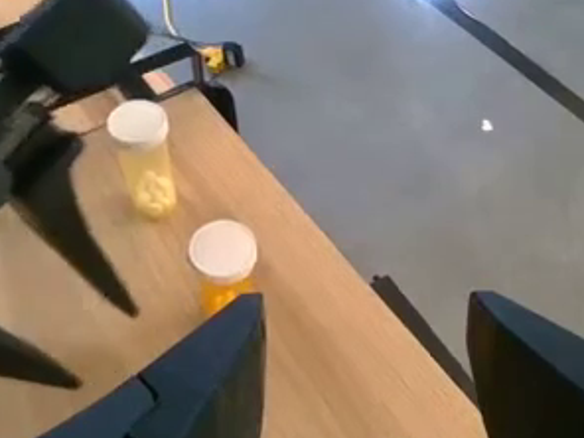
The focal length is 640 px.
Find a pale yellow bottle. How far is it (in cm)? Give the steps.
Location: (139, 117)
Edges: (121, 166), (168, 151)
Apparent size = sqrt((168 - 121)^2 + (166 - 151)^2) = 49 px
Physical size ≈ 2.3 cm
Distance from the camera = focal length * physical size / apparent size = 640 * 2.3 / 49 = 30.0 cm
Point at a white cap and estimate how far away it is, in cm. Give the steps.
Location: (221, 247)
Edges: (188, 251), (257, 251)
Apparent size = 257 - 188 = 69 px
Physical size ≈ 2.7 cm
Distance from the camera = focal length * physical size / apparent size = 640 * 2.7 / 69 = 25.0 cm
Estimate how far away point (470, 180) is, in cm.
169.1
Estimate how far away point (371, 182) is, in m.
1.667
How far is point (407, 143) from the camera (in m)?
1.766
